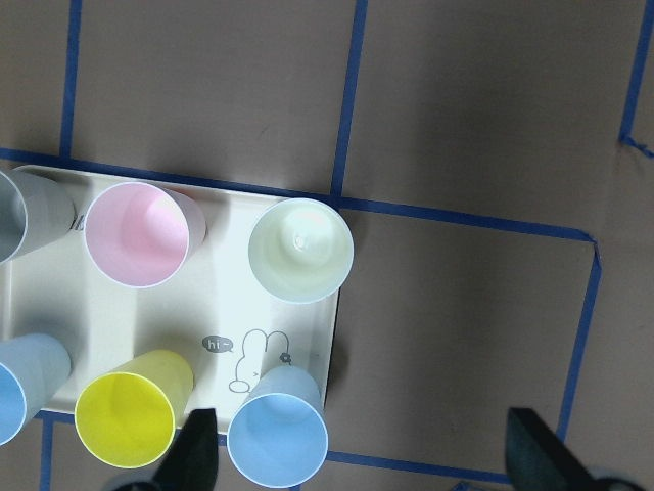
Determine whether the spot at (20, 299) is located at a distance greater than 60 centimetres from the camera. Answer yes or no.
No
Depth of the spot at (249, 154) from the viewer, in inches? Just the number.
16.3
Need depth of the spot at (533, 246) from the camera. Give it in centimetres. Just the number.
42.2
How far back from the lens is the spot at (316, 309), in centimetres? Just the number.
43.2
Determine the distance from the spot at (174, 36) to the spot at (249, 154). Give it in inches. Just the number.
4.6
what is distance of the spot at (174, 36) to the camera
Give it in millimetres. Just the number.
401
